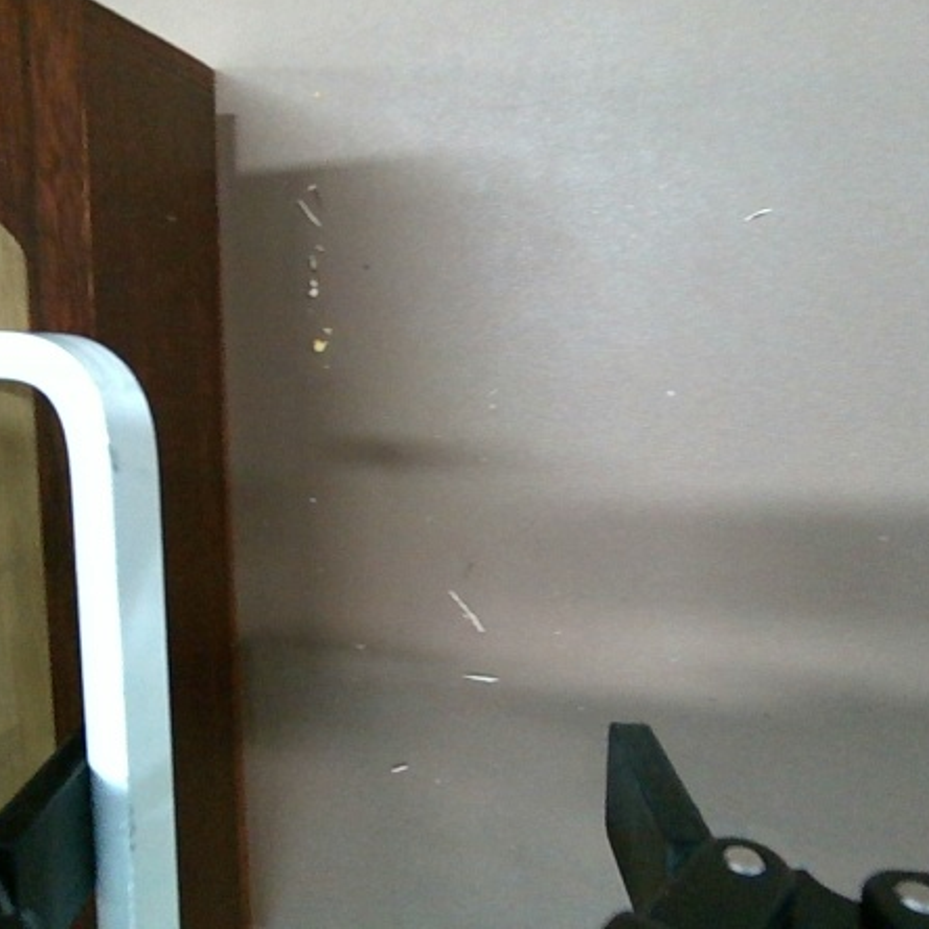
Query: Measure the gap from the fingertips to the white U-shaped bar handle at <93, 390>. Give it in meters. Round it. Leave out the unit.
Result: 0.09
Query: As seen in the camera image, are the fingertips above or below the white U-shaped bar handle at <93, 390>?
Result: below
